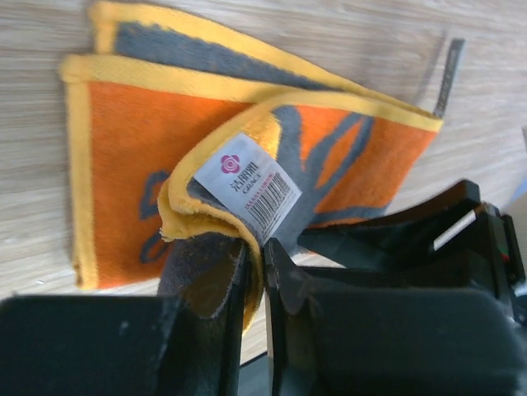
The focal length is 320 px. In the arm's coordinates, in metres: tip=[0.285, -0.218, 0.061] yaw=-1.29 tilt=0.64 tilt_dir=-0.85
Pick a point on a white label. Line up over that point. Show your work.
White label: pixel (247, 191)
Going straight down, the gripper lands at: (248, 231)
Error right in the image ≈ 0.005 m
Error up in the image ≈ 0.014 m
Image right, in the arm's axes = (cos(yaw), sin(yaw)) = (cos(-1.29), sin(-1.29)) = (0.277, -0.961)
Image up, in the arm's axes = (-sin(yaw), cos(yaw)) = (0.961, 0.277)
Move = error right × image right + error up × image up = 0.005 × (0.277, -0.961) + 0.014 × (0.961, 0.277) = (0.015, -0.001) m
New position = tip + move = (0.285, -0.218) + (0.015, -0.001) = (0.300, -0.219) m
Length of the move = √(0.015² + (-0.001)²) = 0.015 m
Already lined up (within 0.02 m)? 0.015 < 0.02, so yes
